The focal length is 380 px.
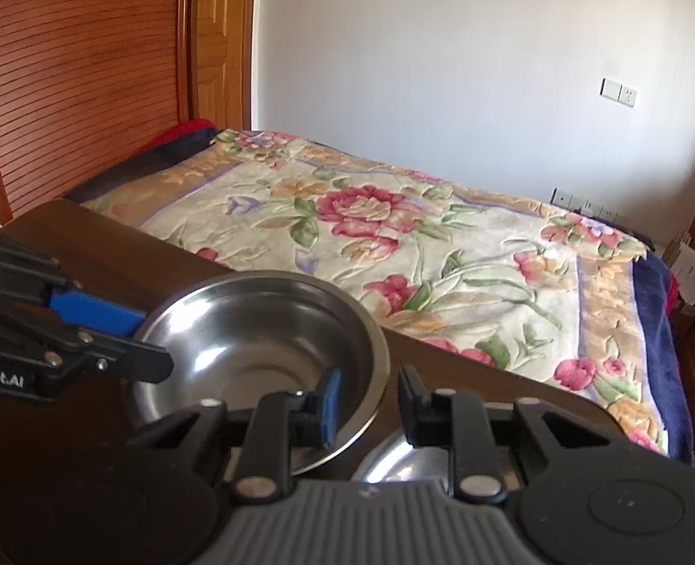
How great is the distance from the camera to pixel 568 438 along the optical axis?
0.229ft

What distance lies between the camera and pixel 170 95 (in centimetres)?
99.3

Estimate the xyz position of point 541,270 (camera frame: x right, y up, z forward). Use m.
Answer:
(0.421, 0.027, 0.749)

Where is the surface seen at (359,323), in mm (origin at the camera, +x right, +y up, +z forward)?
(5, -17, 158)

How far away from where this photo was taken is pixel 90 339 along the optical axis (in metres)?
0.12

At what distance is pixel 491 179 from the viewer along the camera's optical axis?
5.473 feet

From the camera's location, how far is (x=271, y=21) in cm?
168.0

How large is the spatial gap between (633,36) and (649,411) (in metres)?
1.52

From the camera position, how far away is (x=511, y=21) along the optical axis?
1.22 metres

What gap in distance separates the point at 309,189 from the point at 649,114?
148.1 cm

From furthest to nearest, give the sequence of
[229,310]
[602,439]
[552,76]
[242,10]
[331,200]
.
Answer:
[242,10], [552,76], [331,200], [229,310], [602,439]

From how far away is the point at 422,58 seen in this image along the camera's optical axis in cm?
149.6

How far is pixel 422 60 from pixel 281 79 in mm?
807

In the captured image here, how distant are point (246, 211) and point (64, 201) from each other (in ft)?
1.65

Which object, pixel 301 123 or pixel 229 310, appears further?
pixel 301 123

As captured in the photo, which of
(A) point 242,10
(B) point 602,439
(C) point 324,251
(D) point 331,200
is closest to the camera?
(B) point 602,439

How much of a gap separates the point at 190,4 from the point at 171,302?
1.18 m

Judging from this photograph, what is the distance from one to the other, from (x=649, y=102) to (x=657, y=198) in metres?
0.45

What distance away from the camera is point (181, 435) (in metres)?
0.07

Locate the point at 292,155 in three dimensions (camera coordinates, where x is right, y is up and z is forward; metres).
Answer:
(-0.175, 0.397, 1.137)

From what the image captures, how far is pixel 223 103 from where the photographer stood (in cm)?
182.7

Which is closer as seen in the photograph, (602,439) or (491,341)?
(602,439)

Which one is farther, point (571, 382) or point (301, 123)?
point (301, 123)
